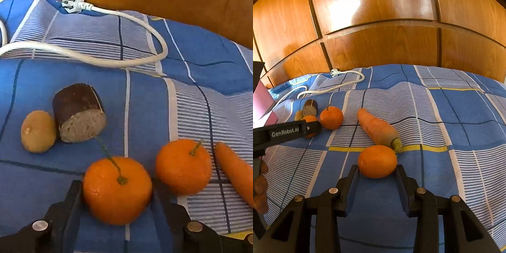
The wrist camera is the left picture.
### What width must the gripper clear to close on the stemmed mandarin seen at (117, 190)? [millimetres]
38 millimetres

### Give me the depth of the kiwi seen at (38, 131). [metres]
0.127 metres

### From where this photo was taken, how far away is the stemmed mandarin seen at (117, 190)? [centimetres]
10.0 centimetres

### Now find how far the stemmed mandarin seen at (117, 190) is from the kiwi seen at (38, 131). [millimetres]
64 millimetres

